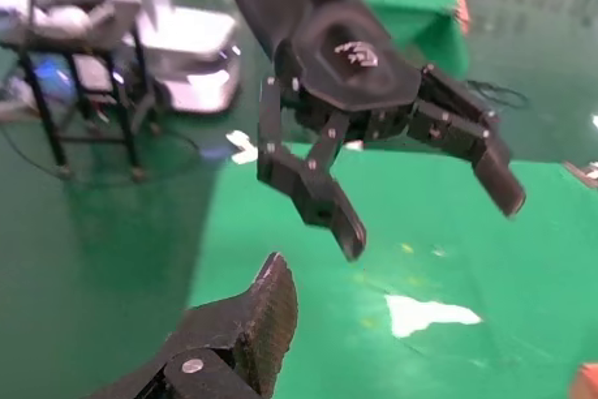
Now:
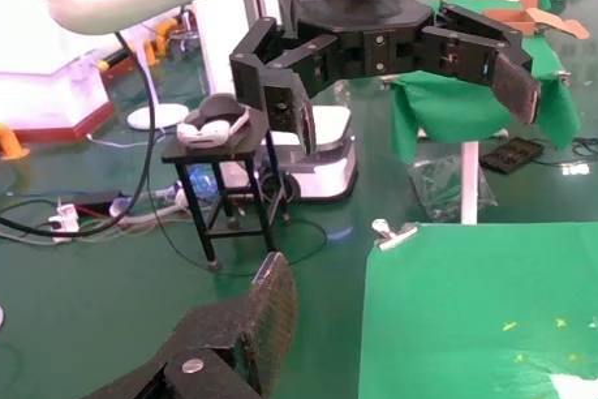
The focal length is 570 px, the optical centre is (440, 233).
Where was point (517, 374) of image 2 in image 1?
[354, 294]
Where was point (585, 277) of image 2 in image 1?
[436, 207]
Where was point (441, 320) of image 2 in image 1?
[286, 238]
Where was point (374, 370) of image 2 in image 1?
[209, 285]
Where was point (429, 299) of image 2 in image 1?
[276, 217]
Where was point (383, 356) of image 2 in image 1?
[220, 271]
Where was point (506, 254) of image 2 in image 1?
[361, 179]
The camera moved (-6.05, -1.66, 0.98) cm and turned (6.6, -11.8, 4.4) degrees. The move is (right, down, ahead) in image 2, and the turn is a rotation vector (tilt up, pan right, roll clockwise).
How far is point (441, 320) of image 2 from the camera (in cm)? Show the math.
In image 1: (286, 238)
Lens distortion: small
Without the rotation = (286, 238) rotated by (-6.6, 11.8, -4.4) degrees = (409, 310)
Parallax in x = 409 - 441 = -32 px
Pixels from centre = 409 - 440 = -31 px
Depth = (focal length * move right - pixels from centre * move ahead) / parallax = (570 * (-6.05) - (-31) * 0.98) / (-32) = (-3448.5 - (-30.38)) / (-32) = -3418.12 / (-32) = 106.8 cm
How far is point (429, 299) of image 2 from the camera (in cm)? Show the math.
In image 1: (276, 217)
Lens distortion: small
Without the rotation = (276, 217) rotated by (-6.6, 11.8, -4.4) degrees = (399, 290)
Parallax in x = 399 - 429 = -30 px
Pixels from centre = 399 - 440 = -41 px
Depth = (focal length * move right - pixels from centre * move ahead) / parallax = (570 * (-6.05) - (-41) * 0.98) / (-30) = (-3448.5 - (-40.18)) / (-30) = -3408.32 / (-30) = 113.6 cm
